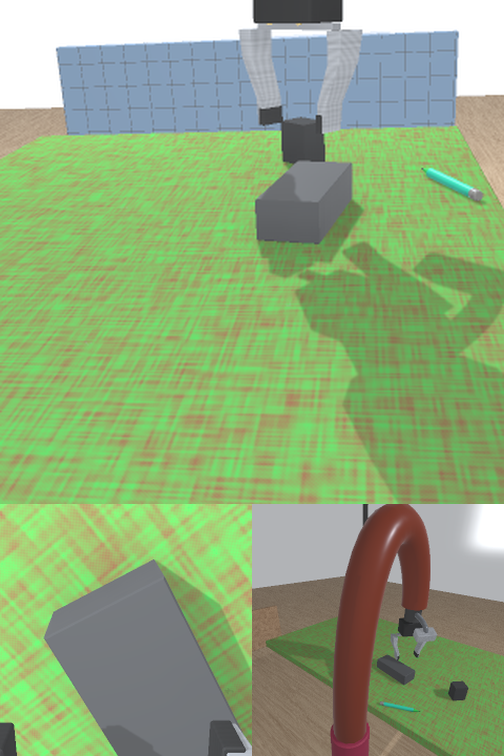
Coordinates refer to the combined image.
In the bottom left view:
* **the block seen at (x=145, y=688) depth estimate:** 17 centimetres
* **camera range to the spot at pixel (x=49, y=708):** 21 centimetres
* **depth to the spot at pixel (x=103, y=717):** 17 centimetres
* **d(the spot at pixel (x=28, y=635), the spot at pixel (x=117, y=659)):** 5 centimetres
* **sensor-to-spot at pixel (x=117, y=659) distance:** 16 centimetres
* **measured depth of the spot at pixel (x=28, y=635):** 20 centimetres
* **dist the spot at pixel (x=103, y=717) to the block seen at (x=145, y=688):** 2 centimetres
